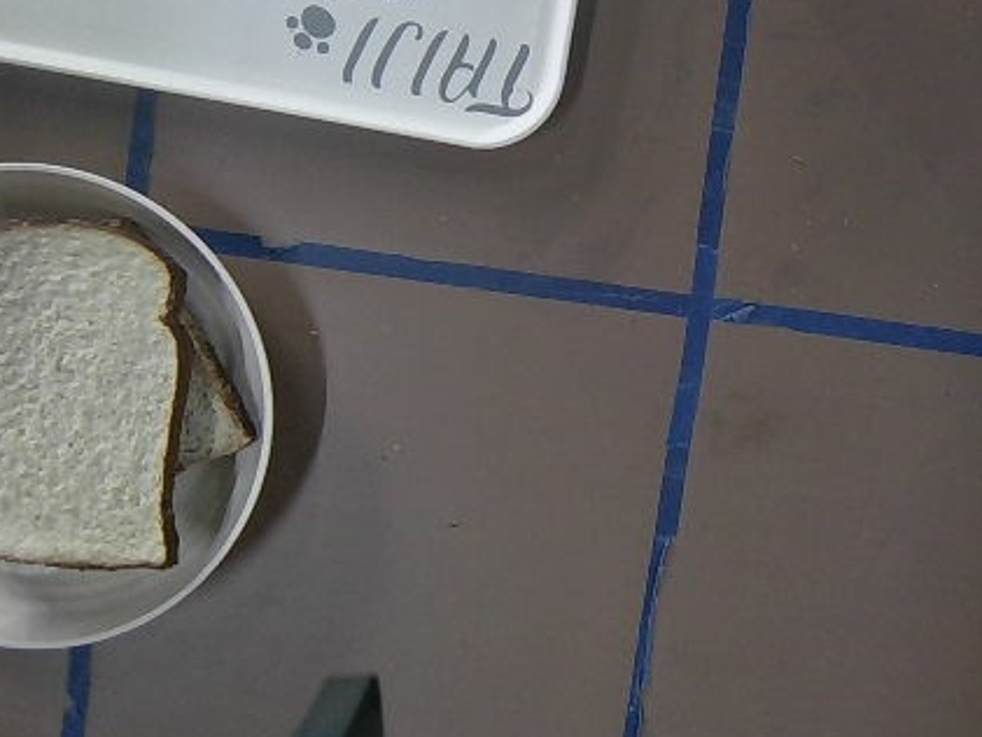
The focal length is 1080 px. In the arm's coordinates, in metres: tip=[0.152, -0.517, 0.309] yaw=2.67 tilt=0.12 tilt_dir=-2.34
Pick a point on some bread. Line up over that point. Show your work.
Bread: pixel (38, 402)
Where the gripper would land: (631, 440)
Offset right in the image ≈ -0.235 m
Offset up in the image ≈ 0.026 m
Image right, in the arm's axes = (cos(yaw), sin(yaw)) = (cos(2.67), sin(2.67)) = (-0.891, 0.454)
Image up, in the arm's axes = (-sin(yaw), cos(yaw)) = (-0.454, -0.891)
Move = offset right × image right + offset up × image up = -0.235 × (-0.891, 0.454) + 0.026 × (-0.454, -0.891) = (0.198, -0.130) m
New position = tip + move = (0.152, -0.517) + (0.198, -0.130) = (0.350, -0.647) m
Distance to move = √(0.198² + (-0.130)²) = 0.237 m
Lined up before the move (within 0.02 m)? 0.237 ≥ 0.02, so no
